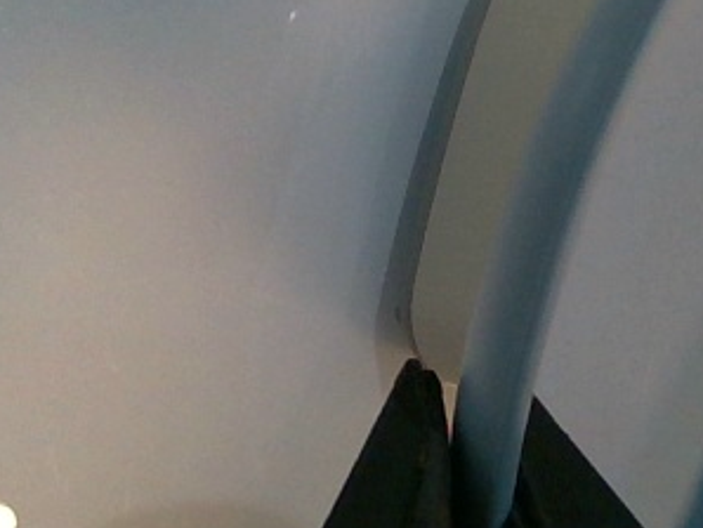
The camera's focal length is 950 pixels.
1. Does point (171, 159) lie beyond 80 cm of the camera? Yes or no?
No
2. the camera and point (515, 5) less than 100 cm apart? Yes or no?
Yes
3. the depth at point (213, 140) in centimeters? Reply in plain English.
It's 40.1 cm away.
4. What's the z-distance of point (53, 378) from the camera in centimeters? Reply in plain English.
It's about 36.9 cm away.
